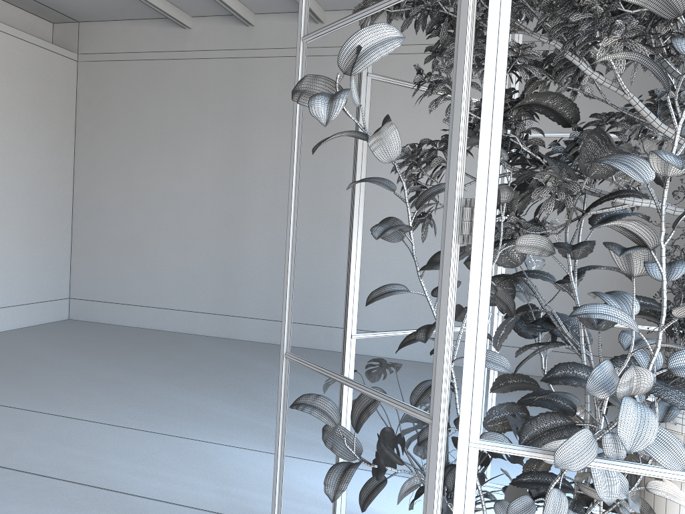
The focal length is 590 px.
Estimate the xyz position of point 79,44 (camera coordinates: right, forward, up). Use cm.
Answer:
(-381, 858, 307)

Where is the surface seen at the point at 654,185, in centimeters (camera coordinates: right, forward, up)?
(344, 654, 79)

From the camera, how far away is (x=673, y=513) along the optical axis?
1.98m

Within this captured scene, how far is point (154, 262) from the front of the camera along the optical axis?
8.35 metres

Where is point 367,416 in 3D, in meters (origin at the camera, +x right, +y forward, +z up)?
(0.07, 1.74, -0.47)

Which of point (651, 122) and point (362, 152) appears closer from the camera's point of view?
point (651, 122)

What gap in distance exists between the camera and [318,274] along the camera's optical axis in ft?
25.2

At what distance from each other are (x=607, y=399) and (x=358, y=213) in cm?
133

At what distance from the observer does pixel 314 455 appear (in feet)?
13.7

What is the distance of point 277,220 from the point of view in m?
7.81

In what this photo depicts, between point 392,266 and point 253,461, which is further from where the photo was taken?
point 392,266

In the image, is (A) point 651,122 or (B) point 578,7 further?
(A) point 651,122

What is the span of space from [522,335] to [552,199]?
0.81 meters

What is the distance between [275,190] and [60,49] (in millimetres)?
3687

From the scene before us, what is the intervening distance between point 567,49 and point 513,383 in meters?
1.48

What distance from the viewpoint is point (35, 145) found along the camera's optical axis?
796 centimetres

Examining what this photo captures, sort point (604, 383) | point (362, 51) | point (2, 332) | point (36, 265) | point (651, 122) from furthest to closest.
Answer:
point (36, 265) > point (2, 332) > point (651, 122) > point (362, 51) > point (604, 383)

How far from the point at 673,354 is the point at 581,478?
891 millimetres

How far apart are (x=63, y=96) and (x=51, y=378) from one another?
4.51 meters

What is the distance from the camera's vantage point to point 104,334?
25.8 ft

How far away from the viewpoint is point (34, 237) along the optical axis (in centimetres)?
806

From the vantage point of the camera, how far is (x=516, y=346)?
7.01 m

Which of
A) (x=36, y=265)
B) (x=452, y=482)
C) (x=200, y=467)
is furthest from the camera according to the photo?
(x=36, y=265)
